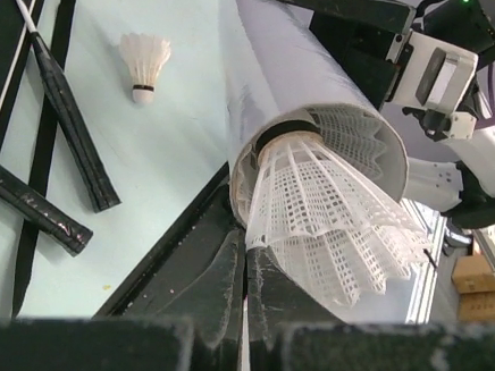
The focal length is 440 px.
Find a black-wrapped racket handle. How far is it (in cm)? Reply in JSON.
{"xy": [105, 197], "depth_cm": 48.2}
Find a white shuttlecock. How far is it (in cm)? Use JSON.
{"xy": [329, 217], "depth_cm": 14.2}
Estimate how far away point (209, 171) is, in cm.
64.0
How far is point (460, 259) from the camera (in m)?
3.68
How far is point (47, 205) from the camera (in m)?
0.42
